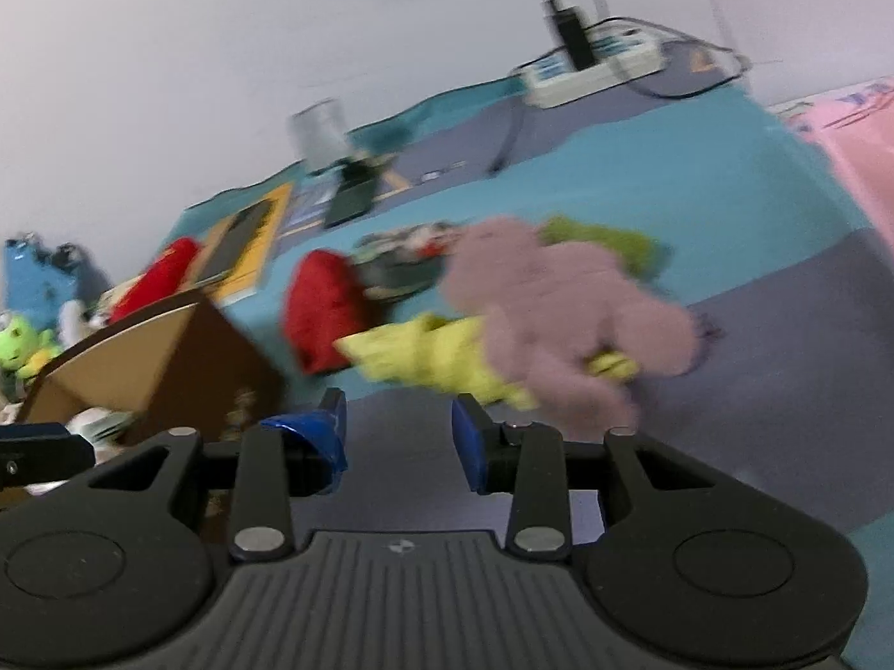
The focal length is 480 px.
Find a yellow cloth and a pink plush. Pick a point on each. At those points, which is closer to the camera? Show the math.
Yellow cloth: at (434, 351), depth ≈ 29.5 cm
Pink plush: at (558, 304), depth ≈ 24.7 cm
Comparison: 24.7 < 29.5
Answer: pink plush
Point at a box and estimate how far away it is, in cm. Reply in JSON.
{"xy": [174, 363], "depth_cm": 29.4}
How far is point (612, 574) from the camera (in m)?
0.05
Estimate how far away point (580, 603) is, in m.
0.04
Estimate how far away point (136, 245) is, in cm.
85.2
